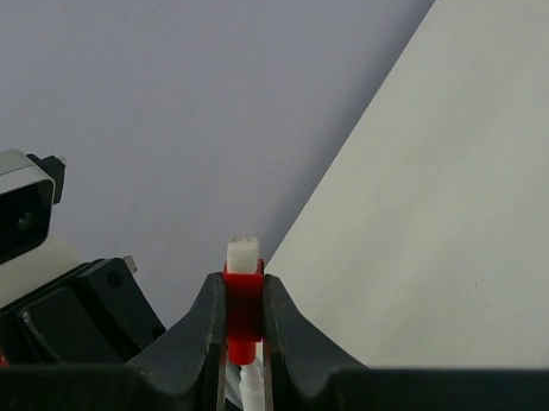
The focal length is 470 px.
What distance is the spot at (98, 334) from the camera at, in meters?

That's 0.186 m.

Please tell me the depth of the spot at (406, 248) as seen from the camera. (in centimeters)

I'd say 48.6 cm.

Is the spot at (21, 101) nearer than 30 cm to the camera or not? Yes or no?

no

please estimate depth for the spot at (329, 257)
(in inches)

It's 22.6 in away.

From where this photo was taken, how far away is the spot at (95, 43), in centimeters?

I'd estimate 55.1 cm.

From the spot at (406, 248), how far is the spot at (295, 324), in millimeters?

I'd say 410 mm.

